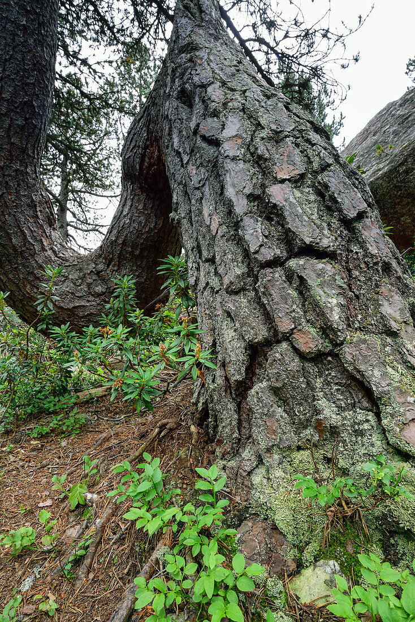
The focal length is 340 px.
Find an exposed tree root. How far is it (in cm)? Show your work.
Pixel: (94, 543)
Opposite edges: (76, 591), (116, 497)
Apparent span = sqrt((116 - 76)^2 + (591 - 497)^2) = 102 px
Actual span ≈ 22.0 cm
Depth = focal length * actual span / apparent span = 340 * 22.0 / 102 = 73.3 cm
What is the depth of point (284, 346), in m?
0.627
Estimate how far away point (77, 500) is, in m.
0.845
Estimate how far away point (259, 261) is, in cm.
68.8
